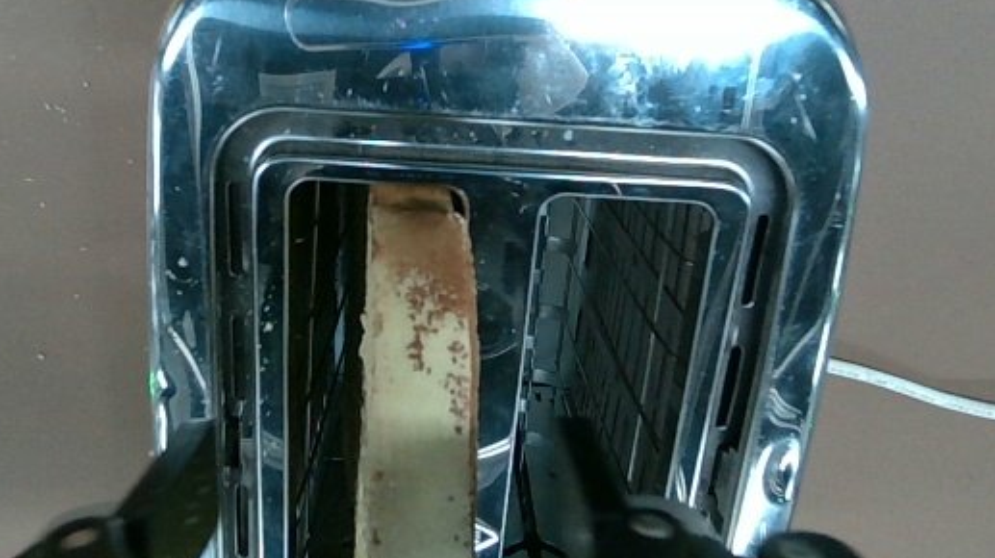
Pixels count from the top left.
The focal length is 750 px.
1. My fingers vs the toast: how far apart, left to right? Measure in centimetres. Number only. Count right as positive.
0.7
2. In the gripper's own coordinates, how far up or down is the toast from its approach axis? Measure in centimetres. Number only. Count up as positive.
3.0
